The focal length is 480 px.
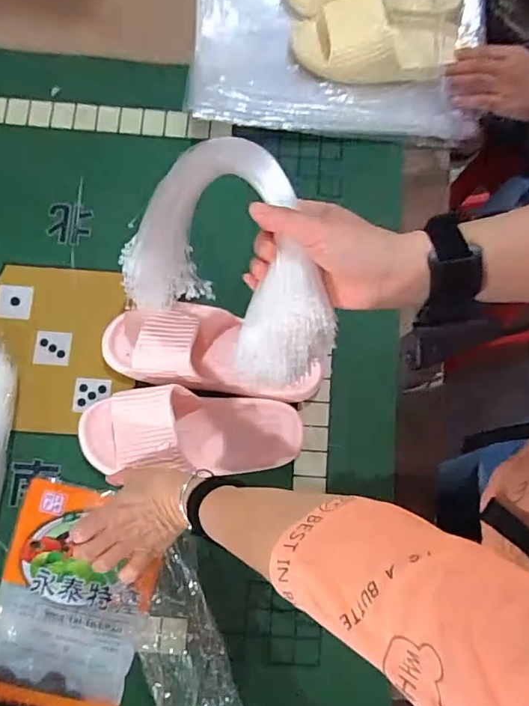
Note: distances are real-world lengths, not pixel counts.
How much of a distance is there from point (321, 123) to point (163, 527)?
571mm

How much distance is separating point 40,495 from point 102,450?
0.093 meters

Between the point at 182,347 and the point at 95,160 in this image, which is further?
the point at 95,160

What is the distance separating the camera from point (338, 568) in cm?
23.8

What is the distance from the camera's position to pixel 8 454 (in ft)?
1.799

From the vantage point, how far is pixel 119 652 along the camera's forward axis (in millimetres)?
477

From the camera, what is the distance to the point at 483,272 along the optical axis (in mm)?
358

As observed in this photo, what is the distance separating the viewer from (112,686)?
465 mm

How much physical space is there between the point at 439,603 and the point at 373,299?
230 millimetres

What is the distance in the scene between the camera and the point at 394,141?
2.338ft

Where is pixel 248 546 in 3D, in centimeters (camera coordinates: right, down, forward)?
(-1.8, 21.5, 49.3)

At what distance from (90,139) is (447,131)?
0.489m

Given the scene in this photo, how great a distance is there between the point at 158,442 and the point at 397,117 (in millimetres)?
549

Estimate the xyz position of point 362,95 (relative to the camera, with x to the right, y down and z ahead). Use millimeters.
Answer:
(133, -343, 729)

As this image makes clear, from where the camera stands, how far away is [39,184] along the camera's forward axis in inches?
26.12

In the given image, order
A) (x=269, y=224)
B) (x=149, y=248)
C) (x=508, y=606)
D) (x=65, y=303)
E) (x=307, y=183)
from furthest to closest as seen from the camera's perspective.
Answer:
(x=307, y=183), (x=65, y=303), (x=149, y=248), (x=269, y=224), (x=508, y=606)

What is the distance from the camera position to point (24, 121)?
0.727 meters

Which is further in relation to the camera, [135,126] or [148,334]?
[135,126]

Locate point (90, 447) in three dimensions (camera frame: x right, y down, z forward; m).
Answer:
(-0.207, 0.116, 0.546)

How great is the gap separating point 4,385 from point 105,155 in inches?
13.48

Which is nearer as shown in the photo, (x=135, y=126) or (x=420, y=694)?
(x=420, y=694)

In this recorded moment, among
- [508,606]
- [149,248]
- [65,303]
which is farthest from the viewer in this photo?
[65,303]

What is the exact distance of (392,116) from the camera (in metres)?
0.717
